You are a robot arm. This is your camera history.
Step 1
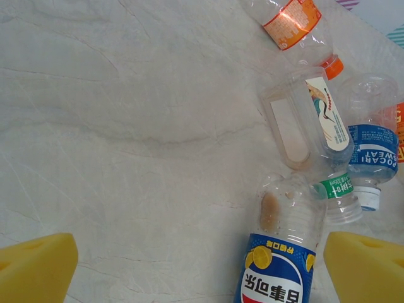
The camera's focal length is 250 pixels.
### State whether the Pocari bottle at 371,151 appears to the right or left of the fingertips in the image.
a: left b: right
b

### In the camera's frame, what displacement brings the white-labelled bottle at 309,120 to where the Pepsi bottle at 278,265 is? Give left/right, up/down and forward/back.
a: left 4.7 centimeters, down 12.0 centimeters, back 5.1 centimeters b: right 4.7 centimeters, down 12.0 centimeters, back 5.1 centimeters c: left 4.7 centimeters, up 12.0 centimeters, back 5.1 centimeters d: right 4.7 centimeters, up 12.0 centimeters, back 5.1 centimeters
a

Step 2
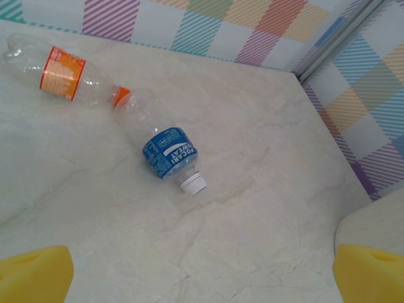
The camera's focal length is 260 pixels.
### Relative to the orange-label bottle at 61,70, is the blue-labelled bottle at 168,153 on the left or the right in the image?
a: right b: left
a

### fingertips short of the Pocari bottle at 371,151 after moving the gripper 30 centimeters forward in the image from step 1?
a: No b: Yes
a

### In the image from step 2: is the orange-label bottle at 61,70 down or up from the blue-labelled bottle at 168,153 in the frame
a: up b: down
a

